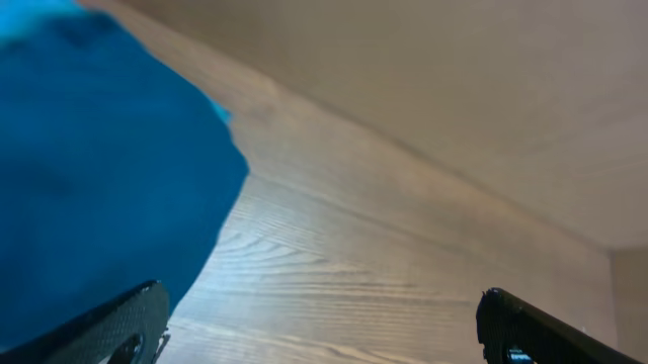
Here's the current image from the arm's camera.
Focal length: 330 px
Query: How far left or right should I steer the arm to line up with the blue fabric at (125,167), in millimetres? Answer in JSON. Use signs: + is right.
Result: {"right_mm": -174}
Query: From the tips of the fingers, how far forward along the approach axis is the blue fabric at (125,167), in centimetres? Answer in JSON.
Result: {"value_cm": 19.0}
